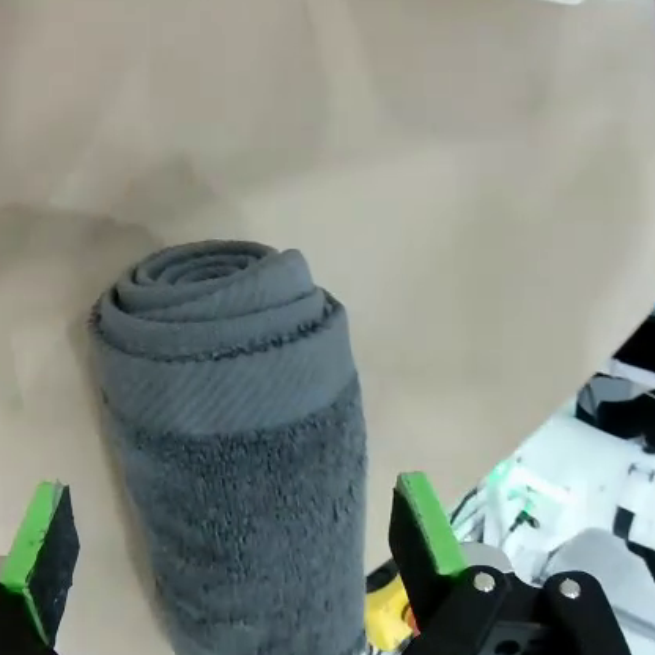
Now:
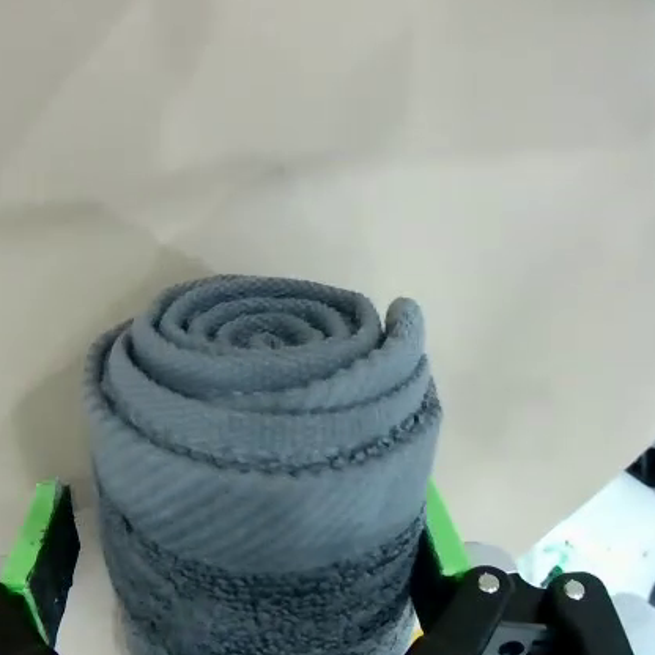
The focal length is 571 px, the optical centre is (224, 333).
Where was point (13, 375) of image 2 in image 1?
[62, 362]
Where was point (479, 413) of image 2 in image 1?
[413, 363]
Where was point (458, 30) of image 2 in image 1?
[362, 66]
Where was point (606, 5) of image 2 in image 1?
[492, 16]
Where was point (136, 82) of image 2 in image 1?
[130, 141]
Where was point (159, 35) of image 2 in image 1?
[143, 104]
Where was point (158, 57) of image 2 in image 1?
[143, 121]
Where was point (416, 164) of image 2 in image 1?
[337, 175]
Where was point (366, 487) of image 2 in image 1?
[322, 390]
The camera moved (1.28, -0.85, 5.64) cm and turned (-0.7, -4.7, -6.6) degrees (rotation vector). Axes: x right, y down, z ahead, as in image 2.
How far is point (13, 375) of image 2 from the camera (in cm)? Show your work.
Same point in image 1: (62, 362)
Lens distortion: too large to triangulate
Depth ≈ 13.6 cm
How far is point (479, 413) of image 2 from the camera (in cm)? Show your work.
Same point in image 1: (413, 363)
Lens distortion: too large to triangulate
Depth ≈ 22.0 cm
